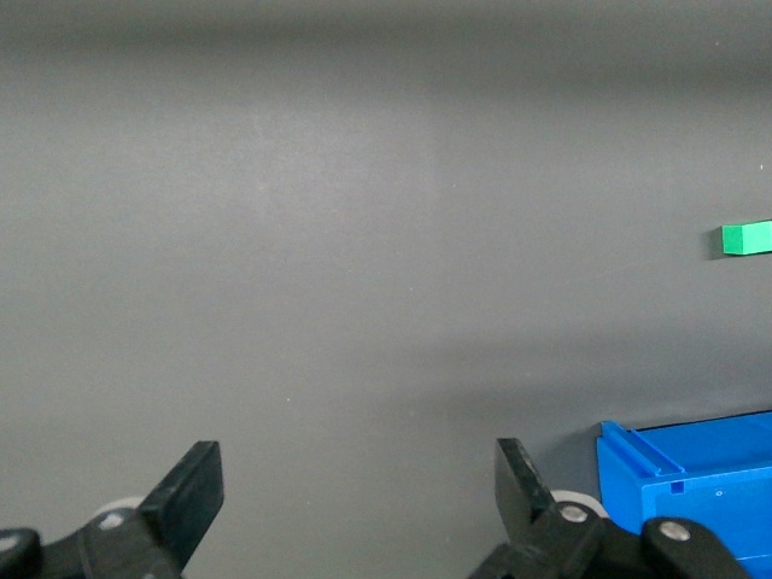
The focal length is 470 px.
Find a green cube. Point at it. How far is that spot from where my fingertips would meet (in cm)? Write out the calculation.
Where the fingertips would meet: at (360, 471), depth ≈ 16.4 cm
Green cube: at (746, 238), depth ≈ 55.1 cm
Forward = object depth - fingertip depth = 55.1 - 16.4 = 38.7 cm
Right of the fingertips ≈ 43.4 cm
Down from the fingertips ≈ -12.9 cm
Distance = √(forward² + right² + down²) = √(38.7² + 43.4² + (-12.9)²) = 59.6 cm
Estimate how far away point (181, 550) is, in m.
0.12
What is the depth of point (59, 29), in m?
0.55
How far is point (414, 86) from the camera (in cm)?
55.8
